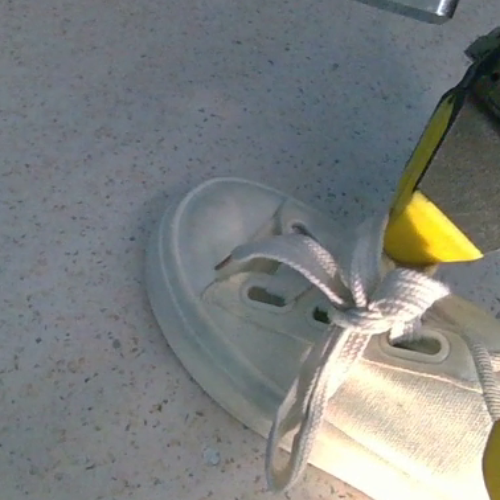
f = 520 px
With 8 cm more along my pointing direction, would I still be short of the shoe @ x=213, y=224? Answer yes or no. Yes
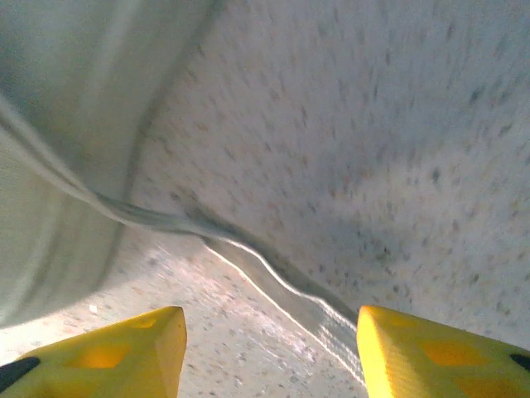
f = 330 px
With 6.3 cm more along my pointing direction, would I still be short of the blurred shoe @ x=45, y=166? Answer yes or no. No
